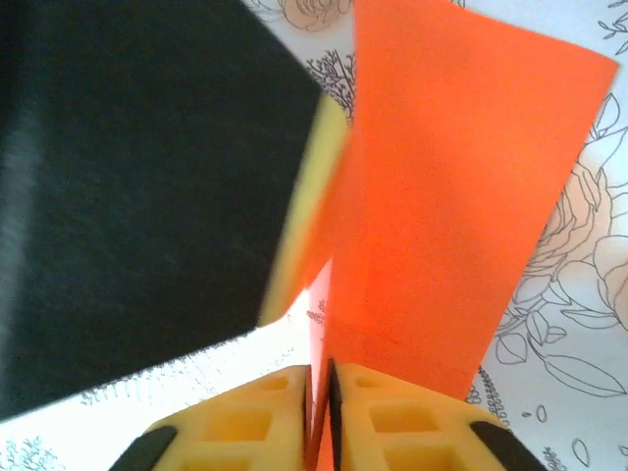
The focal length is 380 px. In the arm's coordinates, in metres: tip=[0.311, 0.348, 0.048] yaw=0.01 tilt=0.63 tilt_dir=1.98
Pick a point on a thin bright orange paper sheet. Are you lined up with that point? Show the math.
Thin bright orange paper sheet: at (476, 107)
Going straight down, the gripper lands at: (342, 362)
Error right in the image ≈ 0.045 m
Error up in the image ≈ 0.079 m
Image right, in the arm's axes = (cos(yaw), sin(yaw)) = (cos(0.01), sin(0.01)) = (1.000, 0.010)
Image up, in the arm's axes = (-sin(yaw), cos(yaw)) = (-0.010, 1.000)
Move = error right × image right + error up × image up = 0.045 × (1.000, 0.010) + 0.079 × (-0.010, 1.000) = (0.044, 0.079) m
Goal = tip + move = (0.311, 0.348) + (0.044, 0.079) = (0.355, 0.427) m
Length of the move = √(0.044² + 0.079²) = 0.090 m
Lined up (within 0.02 m)? 0.090 ≥ 0.02, so no
